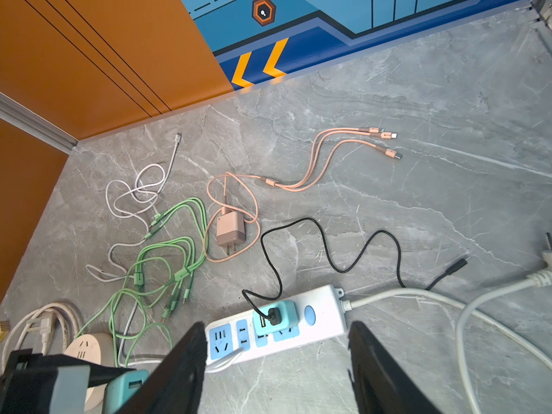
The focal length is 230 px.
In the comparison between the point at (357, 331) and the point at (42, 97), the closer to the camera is the point at (357, 331).
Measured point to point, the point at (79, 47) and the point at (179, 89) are 8.1 inches apart.
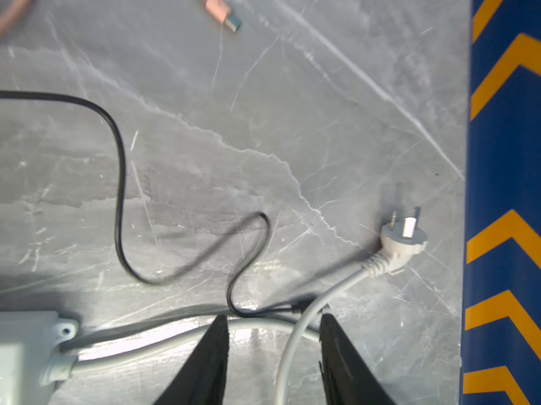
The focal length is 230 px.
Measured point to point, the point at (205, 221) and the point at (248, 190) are 1.4 inches apart.
